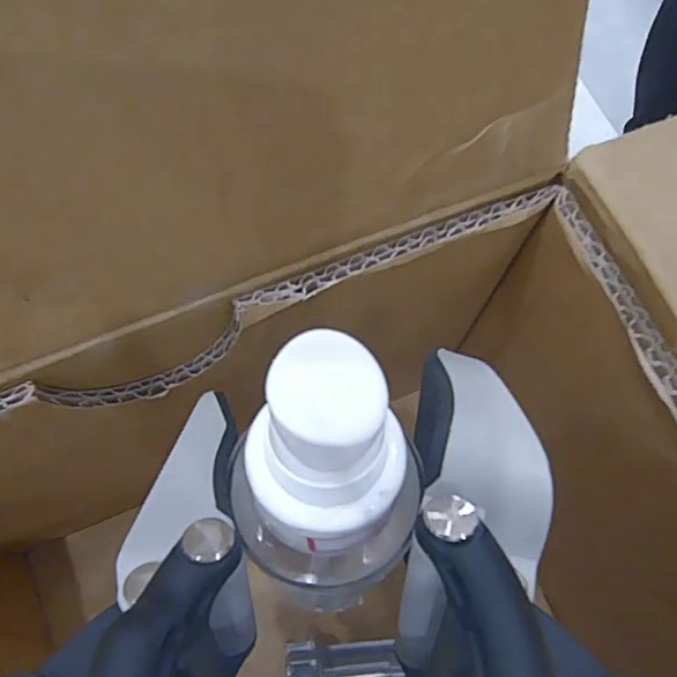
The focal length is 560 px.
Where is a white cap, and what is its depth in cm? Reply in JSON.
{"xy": [324, 447], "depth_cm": 7.7}
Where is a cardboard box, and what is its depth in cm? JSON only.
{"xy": [25, 99], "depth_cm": 8.7}
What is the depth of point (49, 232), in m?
0.107
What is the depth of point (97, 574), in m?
0.256
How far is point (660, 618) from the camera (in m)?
0.179
